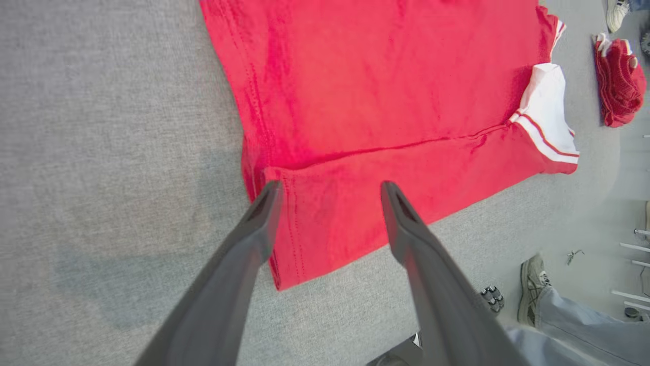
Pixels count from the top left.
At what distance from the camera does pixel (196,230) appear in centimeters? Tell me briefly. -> Approximately 16.0 cm.
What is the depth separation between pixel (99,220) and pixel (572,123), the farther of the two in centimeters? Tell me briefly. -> Around 22.4 cm deeper.
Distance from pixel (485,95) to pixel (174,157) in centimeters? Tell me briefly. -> About 30.4 cm, straight-line.
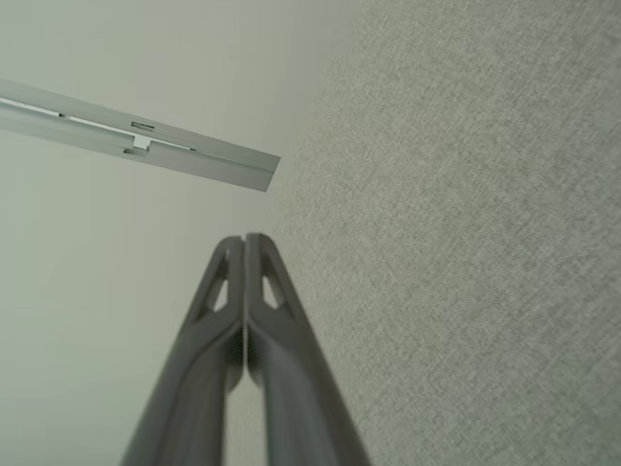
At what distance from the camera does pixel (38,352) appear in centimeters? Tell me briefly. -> Approximately 96.1 cm.
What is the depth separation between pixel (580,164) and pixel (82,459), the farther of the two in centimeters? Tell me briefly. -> Around 104.6 cm deeper.
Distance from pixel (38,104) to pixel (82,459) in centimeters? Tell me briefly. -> About 100.6 cm, straight-line.
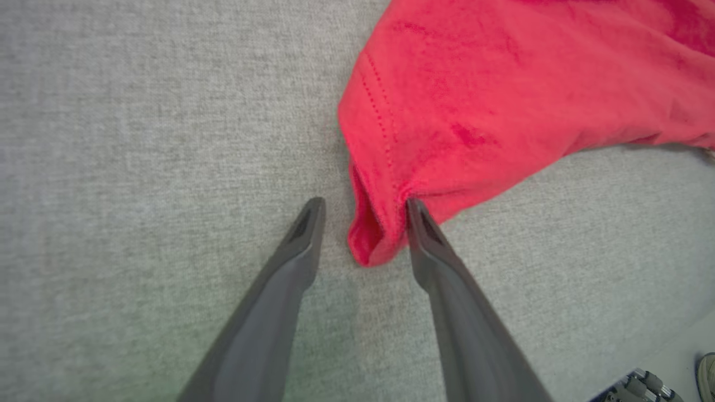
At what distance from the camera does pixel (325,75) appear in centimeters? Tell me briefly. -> Approximately 11.0 cm.
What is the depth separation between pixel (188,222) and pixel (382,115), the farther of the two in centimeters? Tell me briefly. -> Around 2.3 cm deeper.
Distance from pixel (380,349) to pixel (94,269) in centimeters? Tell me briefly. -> About 9.4 cm, straight-line.
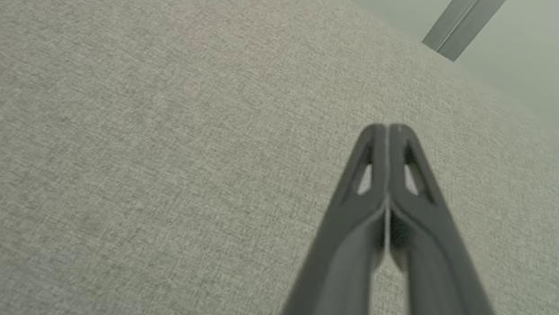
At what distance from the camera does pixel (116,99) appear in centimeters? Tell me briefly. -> Approximately 23.6 cm.
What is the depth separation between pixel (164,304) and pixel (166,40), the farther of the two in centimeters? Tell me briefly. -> Around 9.0 cm deeper.
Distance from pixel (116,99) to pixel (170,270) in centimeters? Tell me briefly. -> About 9.3 cm, straight-line.
